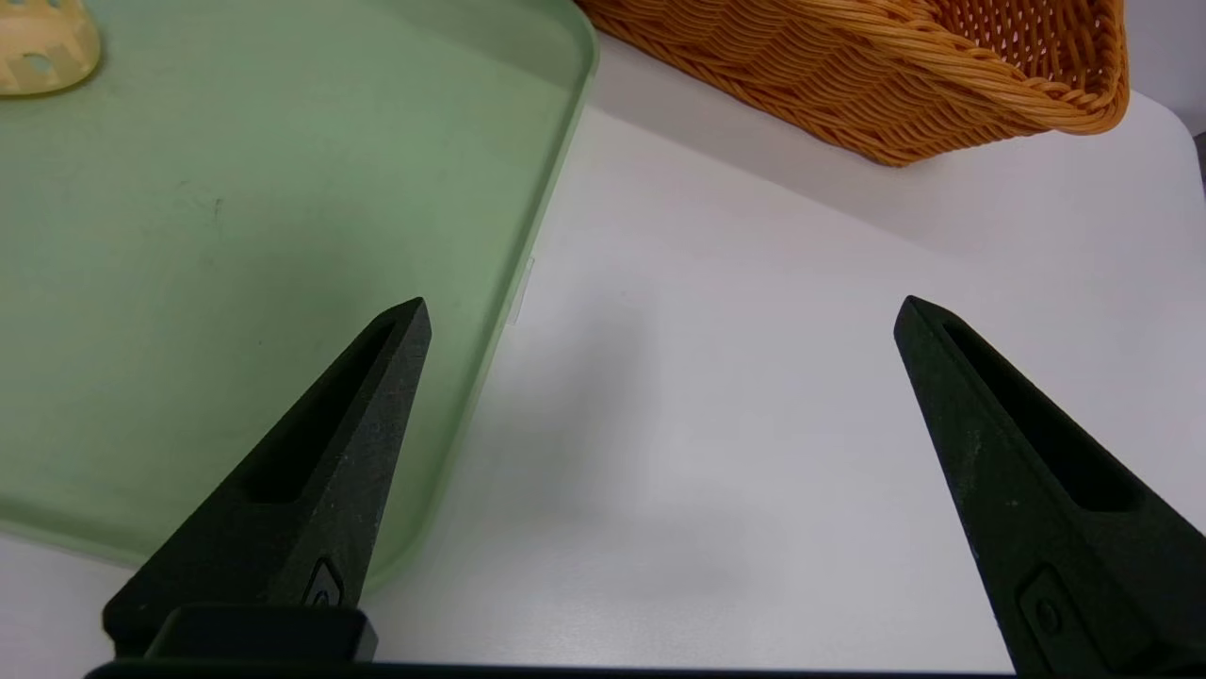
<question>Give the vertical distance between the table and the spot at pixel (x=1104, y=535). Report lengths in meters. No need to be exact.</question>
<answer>0.16 m</answer>
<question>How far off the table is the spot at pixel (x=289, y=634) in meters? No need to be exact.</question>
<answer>0.15 m</answer>
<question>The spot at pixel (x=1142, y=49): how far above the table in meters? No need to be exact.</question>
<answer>0.02 m</answer>
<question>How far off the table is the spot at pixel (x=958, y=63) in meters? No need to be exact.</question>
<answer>0.09 m</answer>
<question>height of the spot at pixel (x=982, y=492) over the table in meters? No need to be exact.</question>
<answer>0.15 m</answer>
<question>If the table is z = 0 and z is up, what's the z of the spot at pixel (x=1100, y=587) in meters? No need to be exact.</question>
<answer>0.16 m</answer>
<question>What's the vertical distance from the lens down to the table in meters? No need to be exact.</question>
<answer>0.22 m</answer>
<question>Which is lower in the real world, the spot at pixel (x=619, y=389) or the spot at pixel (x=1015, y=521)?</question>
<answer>the spot at pixel (x=619, y=389)</answer>
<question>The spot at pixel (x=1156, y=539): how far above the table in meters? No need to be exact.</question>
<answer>0.17 m</answer>
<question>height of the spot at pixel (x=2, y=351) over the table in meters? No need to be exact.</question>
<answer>0.00 m</answer>
